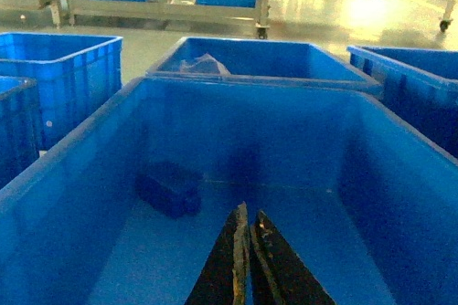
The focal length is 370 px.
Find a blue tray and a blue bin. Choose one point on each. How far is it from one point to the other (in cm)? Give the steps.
Blue tray: pixel (294, 64), depth ≈ 96.6 cm
Blue bin: pixel (75, 69), depth ≈ 68.7 cm
Offset in the image plane ≈ 47.3 cm
Depth offset = 96.6 − 68.7 = 27.9 cm
Distance = √(offset in the image plane² + depth offset²) = √(47.3² + 27.9²) = 54.9 cm
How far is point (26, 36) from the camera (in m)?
0.98
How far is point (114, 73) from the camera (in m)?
0.94
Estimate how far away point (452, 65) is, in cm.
95.6
